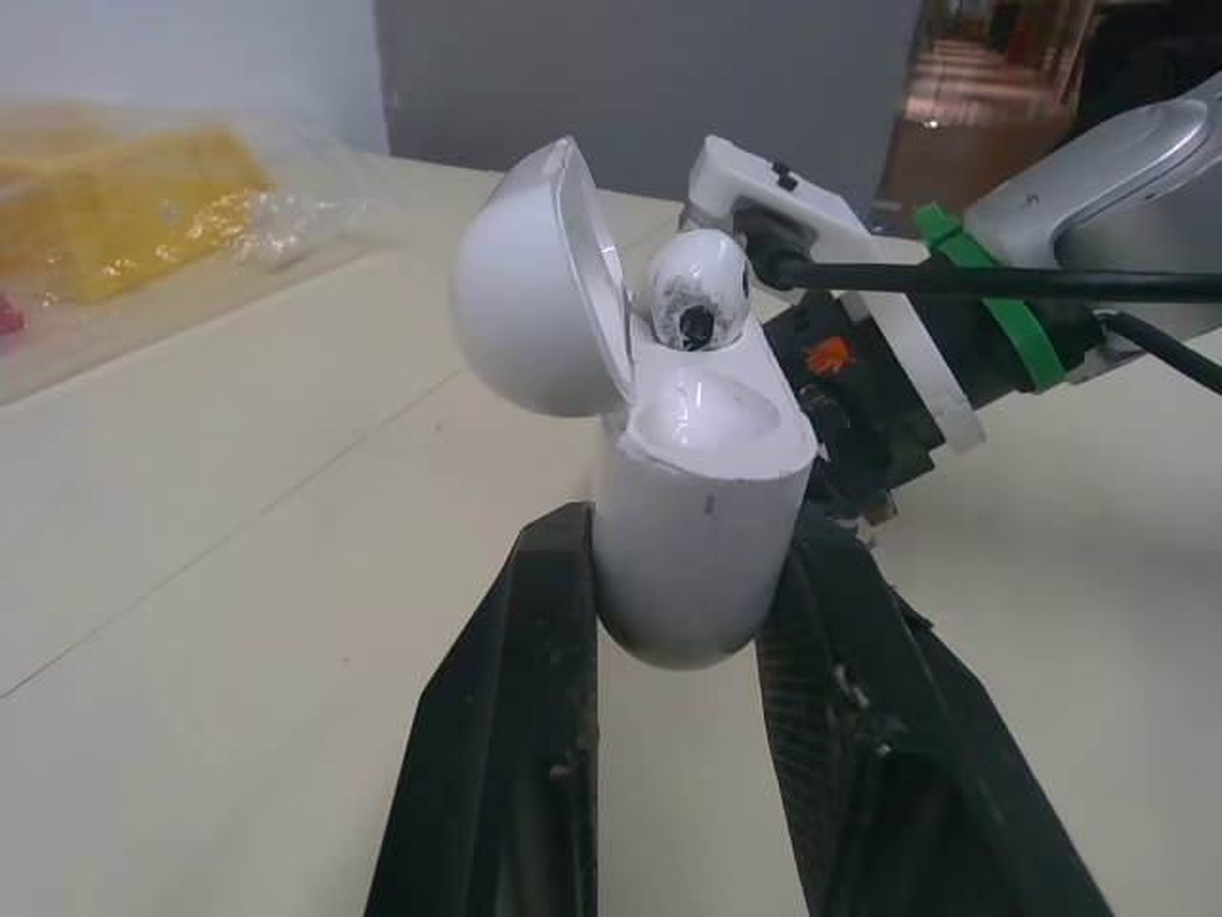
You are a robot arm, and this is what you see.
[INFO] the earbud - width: 1.1 centimeters
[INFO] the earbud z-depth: 7.9 centimeters
